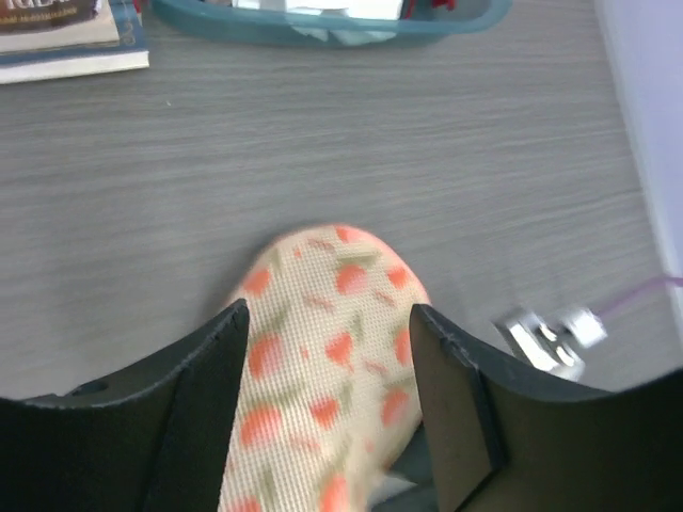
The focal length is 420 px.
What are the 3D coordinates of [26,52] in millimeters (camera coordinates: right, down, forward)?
(-202, -132, 265)

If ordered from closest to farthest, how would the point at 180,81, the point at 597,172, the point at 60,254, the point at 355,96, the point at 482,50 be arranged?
the point at 60,254, the point at 180,81, the point at 355,96, the point at 482,50, the point at 597,172

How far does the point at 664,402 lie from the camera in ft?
0.134

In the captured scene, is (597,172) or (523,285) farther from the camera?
(597,172)

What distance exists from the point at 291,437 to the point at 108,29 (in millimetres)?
301

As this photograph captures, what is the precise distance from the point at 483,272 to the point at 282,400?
0.254m

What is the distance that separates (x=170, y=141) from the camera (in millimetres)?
325

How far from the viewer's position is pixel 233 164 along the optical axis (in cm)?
34.2

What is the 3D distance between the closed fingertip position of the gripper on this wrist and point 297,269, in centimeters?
16.2

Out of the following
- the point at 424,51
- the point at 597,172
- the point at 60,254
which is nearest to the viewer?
the point at 60,254

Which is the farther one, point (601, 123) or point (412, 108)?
point (601, 123)

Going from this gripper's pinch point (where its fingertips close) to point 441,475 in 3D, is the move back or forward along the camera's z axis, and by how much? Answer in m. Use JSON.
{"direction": "back", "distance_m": 0.038}

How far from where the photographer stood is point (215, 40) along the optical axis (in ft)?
1.145

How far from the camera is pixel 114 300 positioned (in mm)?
296

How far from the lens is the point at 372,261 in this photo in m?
0.333

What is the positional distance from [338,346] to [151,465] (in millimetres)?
235

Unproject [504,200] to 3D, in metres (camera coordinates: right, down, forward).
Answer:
(0.177, -0.064, 0.457)

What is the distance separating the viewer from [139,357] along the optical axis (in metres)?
0.298

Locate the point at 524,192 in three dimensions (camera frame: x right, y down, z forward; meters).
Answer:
(0.205, -0.074, 0.470)

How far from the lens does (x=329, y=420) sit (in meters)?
0.284

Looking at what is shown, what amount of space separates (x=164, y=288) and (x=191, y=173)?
9.2 cm

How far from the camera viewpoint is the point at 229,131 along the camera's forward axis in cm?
34.4

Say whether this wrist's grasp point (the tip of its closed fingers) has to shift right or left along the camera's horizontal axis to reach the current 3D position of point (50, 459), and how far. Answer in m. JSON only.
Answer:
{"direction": "left", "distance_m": 0.032}

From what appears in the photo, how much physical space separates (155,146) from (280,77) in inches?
4.96

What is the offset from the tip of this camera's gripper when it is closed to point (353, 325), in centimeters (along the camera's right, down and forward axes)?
(1.2, 3.2, 16.1)

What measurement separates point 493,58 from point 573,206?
0.653 ft

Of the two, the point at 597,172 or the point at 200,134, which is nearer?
the point at 200,134
